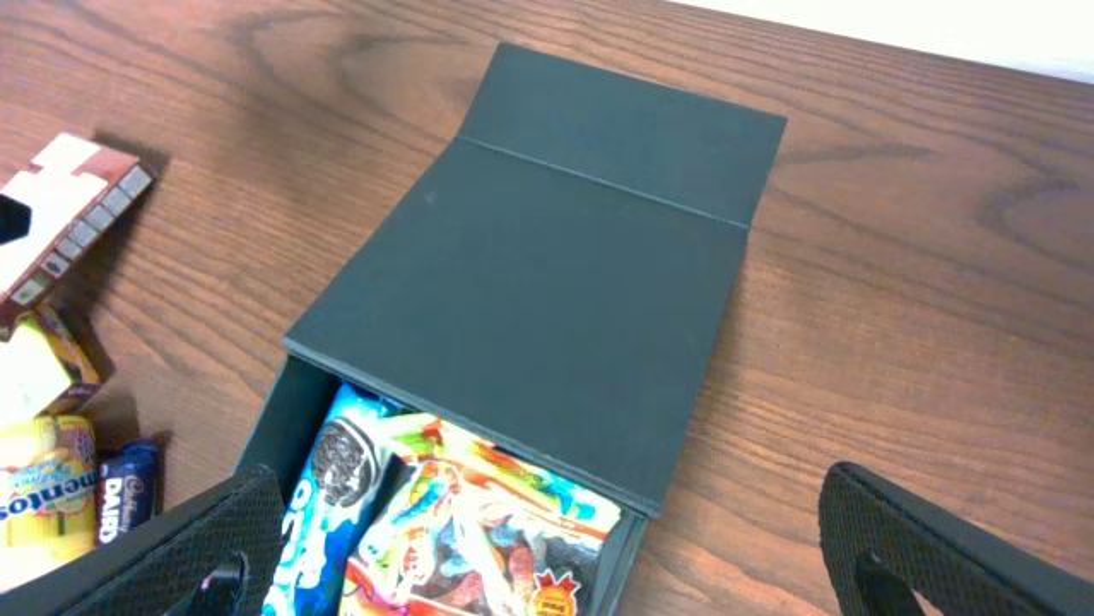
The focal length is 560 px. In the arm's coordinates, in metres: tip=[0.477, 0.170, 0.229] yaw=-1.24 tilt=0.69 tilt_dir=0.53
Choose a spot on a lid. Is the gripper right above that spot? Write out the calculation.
Lid: pixel (522, 307)
Spot straight below the gripper: (599, 469)
Gap right in the picture ~ -0.041 m
Gap up in the picture ~ 0.081 m
Picture right, in the arm's axes = (cos(yaw), sin(yaw)) = (cos(-1.24), sin(-1.24)) = (0.325, -0.946)
Picture up, in the arm's axes = (-sin(yaw), cos(yaw)) = (0.946, 0.325)
Move = gap right * picture right + gap up * picture up = -0.041 * (0.325, -0.946) + 0.081 * (0.946, 0.325) = (0.063, 0.065) m
New position = tip + move = (0.477, 0.170) + (0.063, 0.065) = (0.540, 0.235) m
Distance to move = sqrt(0.063**2 + 0.065**2) = 0.091 m
Lined up (within 0.02 m)? 0.091 >= 0.02, so no
